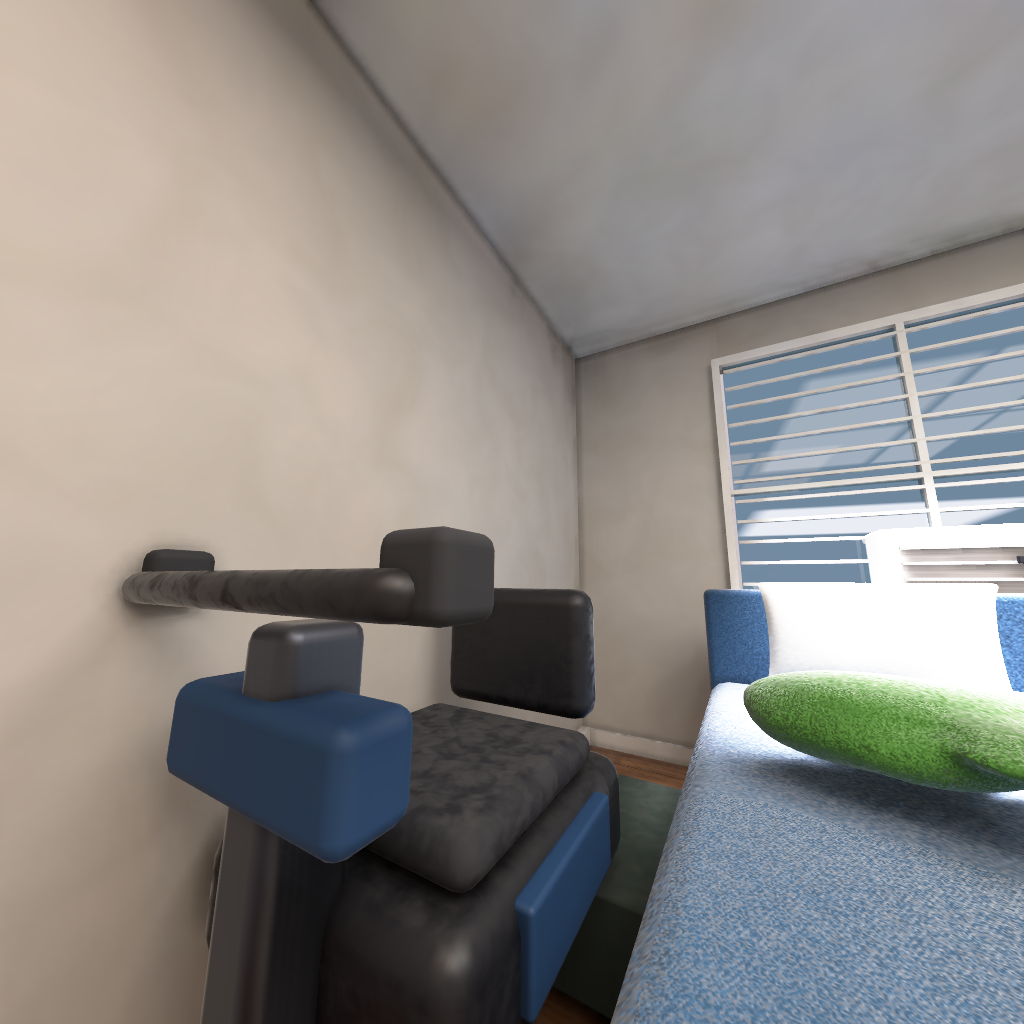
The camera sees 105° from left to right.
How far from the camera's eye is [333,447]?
3.554 ft

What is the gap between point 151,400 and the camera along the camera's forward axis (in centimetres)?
74.8

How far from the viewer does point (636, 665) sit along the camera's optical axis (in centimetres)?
236.4

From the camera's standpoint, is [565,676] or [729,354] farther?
[729,354]

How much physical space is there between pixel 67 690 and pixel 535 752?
0.833 m

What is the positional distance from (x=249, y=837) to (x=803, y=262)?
2954mm

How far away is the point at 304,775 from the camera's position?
0.456 m

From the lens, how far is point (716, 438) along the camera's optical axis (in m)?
2.346

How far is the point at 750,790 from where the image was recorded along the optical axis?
80.7cm

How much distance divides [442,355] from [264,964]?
158.2 centimetres

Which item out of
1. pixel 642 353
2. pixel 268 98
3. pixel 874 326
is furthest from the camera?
pixel 642 353

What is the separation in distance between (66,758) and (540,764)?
2.614ft

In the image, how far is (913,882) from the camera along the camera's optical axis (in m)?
0.559

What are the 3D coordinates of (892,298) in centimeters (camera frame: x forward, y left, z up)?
(203.1, -197.2, 110.7)

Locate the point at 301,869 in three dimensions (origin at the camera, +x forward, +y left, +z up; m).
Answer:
(0.540, 0.290, -0.493)

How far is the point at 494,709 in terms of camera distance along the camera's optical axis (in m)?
1.650

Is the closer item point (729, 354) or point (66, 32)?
point (66, 32)

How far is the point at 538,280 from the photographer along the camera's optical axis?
217.2 centimetres

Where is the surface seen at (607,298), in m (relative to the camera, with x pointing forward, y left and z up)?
(2.303, -0.561, 1.255)

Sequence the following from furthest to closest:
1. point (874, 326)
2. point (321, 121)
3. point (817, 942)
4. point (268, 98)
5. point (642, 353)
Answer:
1. point (642, 353)
2. point (874, 326)
3. point (321, 121)
4. point (268, 98)
5. point (817, 942)

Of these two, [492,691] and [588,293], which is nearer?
[492,691]

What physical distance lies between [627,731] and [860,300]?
107.03 inches

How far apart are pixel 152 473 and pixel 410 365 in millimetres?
840
